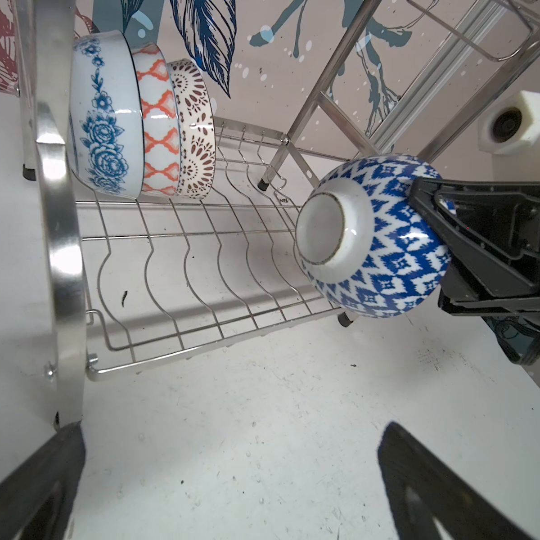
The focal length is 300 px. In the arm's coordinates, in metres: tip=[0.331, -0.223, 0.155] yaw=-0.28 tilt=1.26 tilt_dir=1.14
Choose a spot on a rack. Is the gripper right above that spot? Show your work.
Rack: at (61, 242)
Where the gripper would land: (130, 507)
Offset right in the picture: about -0.067 m
Offset up in the picture: about 0.056 m
Picture right, in the arm's axes = (cos(yaw), sin(yaw)) = (cos(-0.28), sin(-0.28)) = (0.961, -0.276)
Picture up, in the arm's axes = (-sin(yaw), cos(yaw)) = (0.276, 0.961)
Move = offset right * picture right + offset up * picture up = -0.067 * (0.961, -0.276) + 0.056 * (0.276, 0.961) = (-0.049, 0.072) m
Target = tip + move = (0.331, -0.223) + (-0.049, 0.072) = (0.282, -0.151) m
Distance to move = sqrt((-0.049)^2 + 0.072^2) = 0.087 m
Lined up (within 0.02 m)? 0.087 >= 0.02, so no
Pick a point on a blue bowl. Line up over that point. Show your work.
Blue bowl: at (383, 270)
Where the gripper would land: (130, 507)
Offset right in the picture: about 0.103 m
Offset up in the picture: about 0.098 m
Picture right, in the arm's axes = (cos(yaw), sin(yaw)) = (cos(-0.28), sin(-0.28)) = (0.961, -0.276)
Picture up, in the arm's axes = (-sin(yaw), cos(yaw)) = (0.276, 0.961)
Move = offset right * picture right + offset up * picture up = 0.103 * (0.961, -0.276) + 0.098 * (0.276, 0.961) = (0.126, 0.066) m
Target = tip + move = (0.331, -0.223) + (0.126, 0.066) = (0.457, -0.157) m
Distance to move = sqrt(0.126^2 + 0.066^2) = 0.142 m
Lined up before moving (within 0.02 m)? 0.142 >= 0.02, so no
